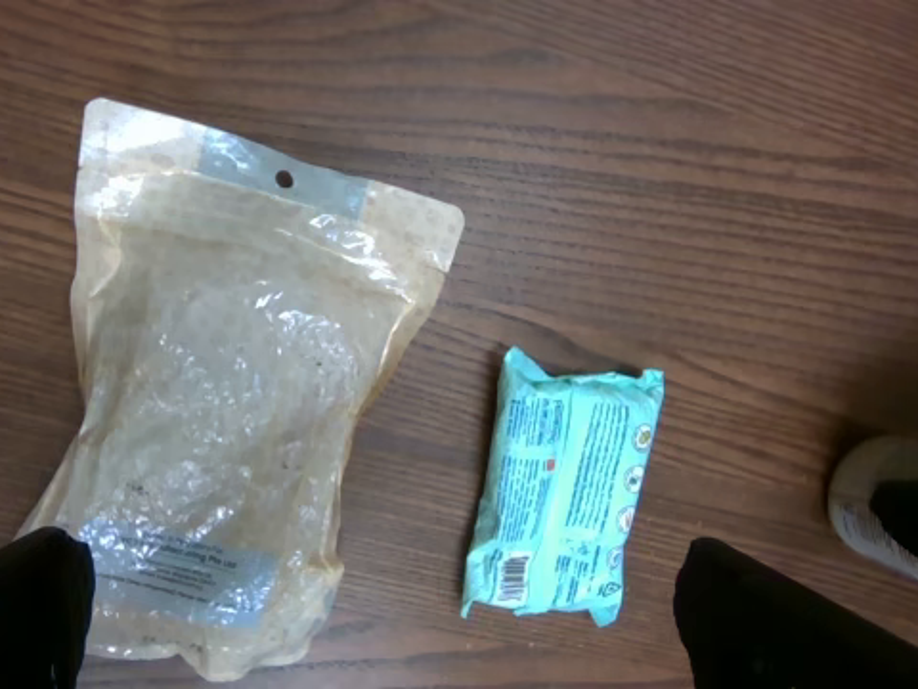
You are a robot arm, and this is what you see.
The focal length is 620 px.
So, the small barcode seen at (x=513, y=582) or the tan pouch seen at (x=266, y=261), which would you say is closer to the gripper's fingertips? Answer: The tan pouch.
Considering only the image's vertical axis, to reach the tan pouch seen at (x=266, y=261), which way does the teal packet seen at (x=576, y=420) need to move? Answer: Up.
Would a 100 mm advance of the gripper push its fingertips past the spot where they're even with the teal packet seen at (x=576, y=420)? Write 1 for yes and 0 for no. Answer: 0
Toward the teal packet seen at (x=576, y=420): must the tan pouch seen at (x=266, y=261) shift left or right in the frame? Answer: Right.
